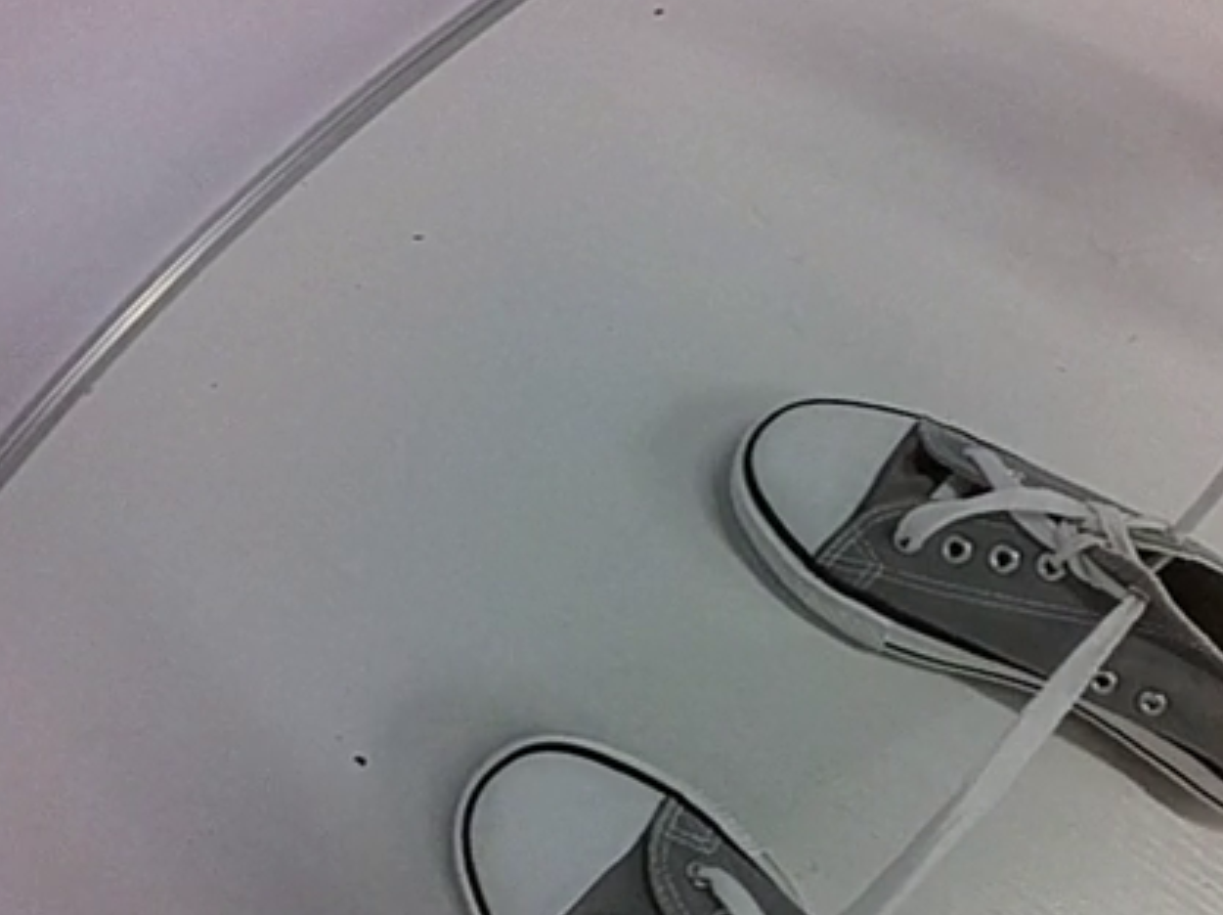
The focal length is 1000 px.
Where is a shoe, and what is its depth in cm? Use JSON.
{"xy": [934, 546], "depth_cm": 32.6}
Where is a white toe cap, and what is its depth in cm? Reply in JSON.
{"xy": [816, 456], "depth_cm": 34.8}
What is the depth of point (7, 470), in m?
0.417
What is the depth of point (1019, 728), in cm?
33.7
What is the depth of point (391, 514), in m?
0.391
